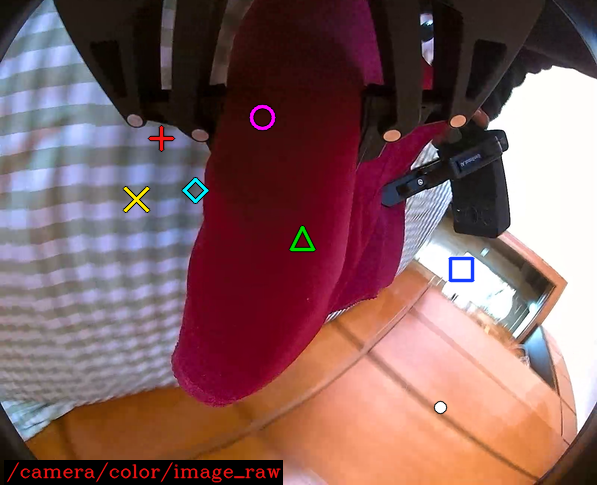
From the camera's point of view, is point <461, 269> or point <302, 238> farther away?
point <461, 269>
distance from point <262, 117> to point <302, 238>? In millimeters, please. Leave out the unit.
44
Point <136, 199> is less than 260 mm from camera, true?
yes
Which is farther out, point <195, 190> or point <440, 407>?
point <440, 407>
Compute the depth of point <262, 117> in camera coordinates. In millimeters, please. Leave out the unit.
71
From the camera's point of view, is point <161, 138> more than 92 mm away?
yes
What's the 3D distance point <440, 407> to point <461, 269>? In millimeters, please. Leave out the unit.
2935
